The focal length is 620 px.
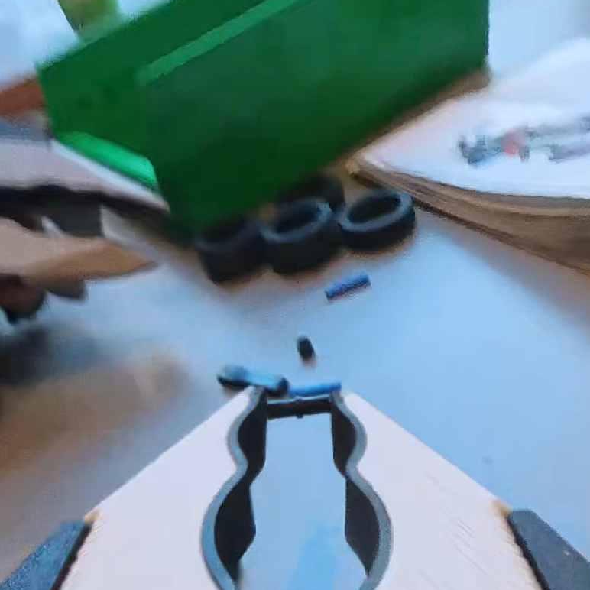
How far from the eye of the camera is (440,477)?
10.0 centimetres

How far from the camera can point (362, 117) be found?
0.477 metres

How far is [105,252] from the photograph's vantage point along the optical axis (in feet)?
1.009

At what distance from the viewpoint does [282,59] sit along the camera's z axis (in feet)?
1.383

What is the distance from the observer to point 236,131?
0.419 meters

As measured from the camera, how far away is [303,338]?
298 mm

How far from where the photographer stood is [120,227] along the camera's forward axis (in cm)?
50.8

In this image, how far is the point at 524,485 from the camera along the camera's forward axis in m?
0.201
